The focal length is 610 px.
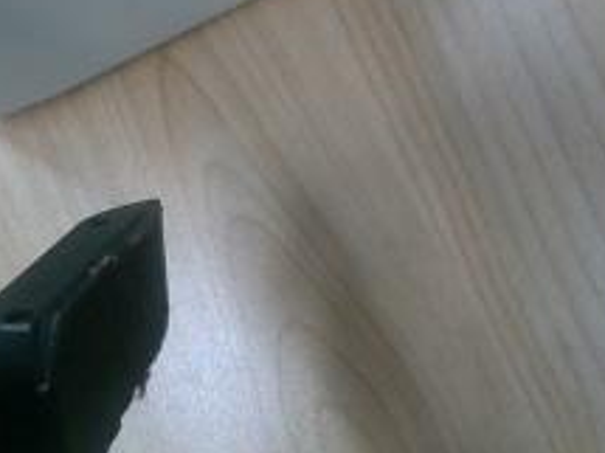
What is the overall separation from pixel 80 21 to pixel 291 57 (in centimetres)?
5.3

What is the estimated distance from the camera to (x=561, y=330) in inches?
5.93

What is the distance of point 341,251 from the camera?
15.6cm

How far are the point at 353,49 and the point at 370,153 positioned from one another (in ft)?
0.091

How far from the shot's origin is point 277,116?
0.158m

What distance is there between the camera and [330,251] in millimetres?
156

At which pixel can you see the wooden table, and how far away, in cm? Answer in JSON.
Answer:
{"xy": [417, 296], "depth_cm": 15.4}

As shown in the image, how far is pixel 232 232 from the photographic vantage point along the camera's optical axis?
158 mm

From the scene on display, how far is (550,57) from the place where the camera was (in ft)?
0.503

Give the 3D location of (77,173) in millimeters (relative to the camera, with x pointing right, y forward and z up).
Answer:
(-58, 162, 14)

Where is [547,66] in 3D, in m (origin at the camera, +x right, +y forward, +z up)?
(0.063, 0.153, 0.041)

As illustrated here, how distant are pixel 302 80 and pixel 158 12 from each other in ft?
0.128

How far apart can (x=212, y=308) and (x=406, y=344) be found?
0.050 metres

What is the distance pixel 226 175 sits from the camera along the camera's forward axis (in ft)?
0.521

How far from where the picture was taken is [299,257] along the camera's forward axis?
0.156 meters
